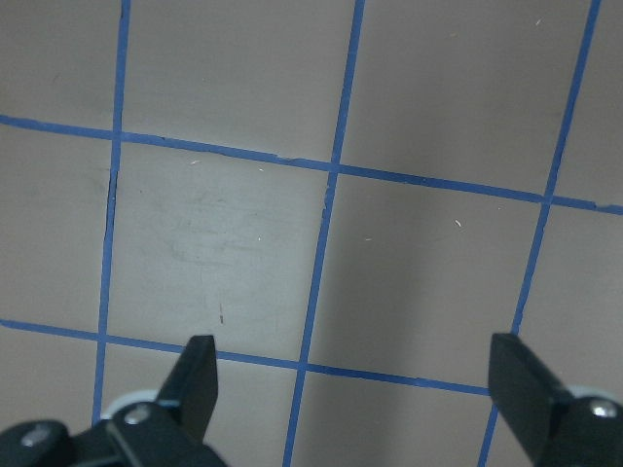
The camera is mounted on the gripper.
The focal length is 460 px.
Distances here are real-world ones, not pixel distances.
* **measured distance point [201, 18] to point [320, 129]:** 0.168 metres
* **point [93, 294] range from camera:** 0.528 metres
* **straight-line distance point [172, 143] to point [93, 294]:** 0.200 metres
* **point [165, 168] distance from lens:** 0.501 metres
